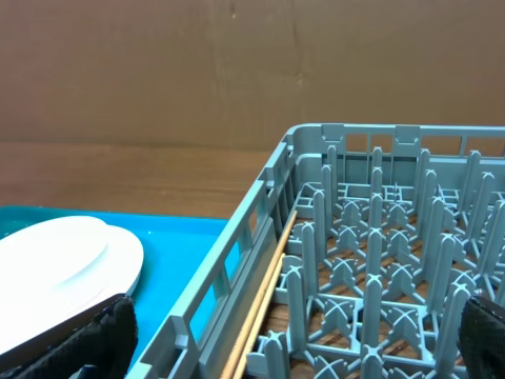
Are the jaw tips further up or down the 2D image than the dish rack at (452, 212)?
The jaw tips are further down in the 2D image.
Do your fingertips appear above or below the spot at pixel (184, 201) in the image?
In the image, the fingertips are below the spot at pixel (184, 201).
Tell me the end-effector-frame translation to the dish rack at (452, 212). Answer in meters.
In the end effector's own frame, reaching the dish rack at (452, 212) takes a move of 0.192 m to the right, 0.132 m down and 0.303 m forward.
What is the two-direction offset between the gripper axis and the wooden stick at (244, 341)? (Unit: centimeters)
The gripper should go 4.0 cm to the left and 14.1 cm down.
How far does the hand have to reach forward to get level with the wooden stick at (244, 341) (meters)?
Around 0.114 m forward.
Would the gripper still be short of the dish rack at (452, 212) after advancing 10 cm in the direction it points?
yes
